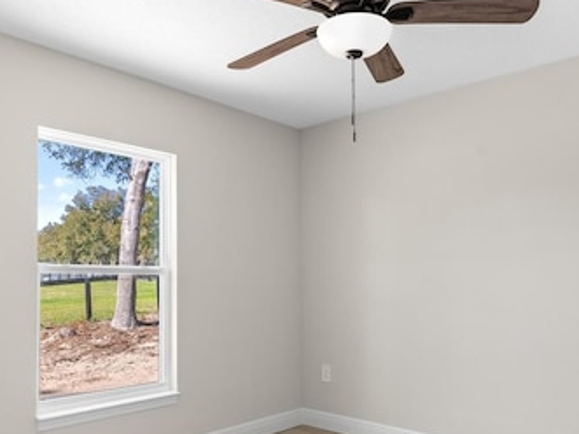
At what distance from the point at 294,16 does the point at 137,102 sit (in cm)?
126

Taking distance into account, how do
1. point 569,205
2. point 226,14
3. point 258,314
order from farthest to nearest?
1. point 258,314
2. point 569,205
3. point 226,14

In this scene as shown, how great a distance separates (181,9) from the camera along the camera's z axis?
8.73 feet

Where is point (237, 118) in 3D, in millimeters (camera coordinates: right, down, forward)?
(-390, -714, 4152)

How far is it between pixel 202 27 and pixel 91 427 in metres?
2.24

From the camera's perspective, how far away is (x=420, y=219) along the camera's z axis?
12.7 ft

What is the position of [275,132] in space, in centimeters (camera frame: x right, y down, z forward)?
(-12, -66, 445)

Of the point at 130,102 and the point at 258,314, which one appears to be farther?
the point at 258,314

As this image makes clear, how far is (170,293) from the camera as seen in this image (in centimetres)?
363

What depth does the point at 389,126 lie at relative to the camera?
4.09 meters

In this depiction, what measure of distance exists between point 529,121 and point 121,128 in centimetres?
245

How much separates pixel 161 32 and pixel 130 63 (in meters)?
0.49

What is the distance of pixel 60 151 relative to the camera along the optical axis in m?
3.21

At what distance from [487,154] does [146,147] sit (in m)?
2.15

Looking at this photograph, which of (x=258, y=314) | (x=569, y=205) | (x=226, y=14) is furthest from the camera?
(x=258, y=314)

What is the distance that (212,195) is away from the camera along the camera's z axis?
391 cm

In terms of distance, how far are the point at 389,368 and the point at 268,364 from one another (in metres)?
0.91

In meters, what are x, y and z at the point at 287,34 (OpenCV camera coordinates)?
(-0.01, -0.91, 2.90)

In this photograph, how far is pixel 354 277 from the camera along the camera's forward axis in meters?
4.19

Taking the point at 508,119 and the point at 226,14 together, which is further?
the point at 508,119

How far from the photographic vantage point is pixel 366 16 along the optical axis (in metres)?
2.02

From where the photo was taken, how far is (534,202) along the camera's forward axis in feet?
11.0

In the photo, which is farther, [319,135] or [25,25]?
[319,135]
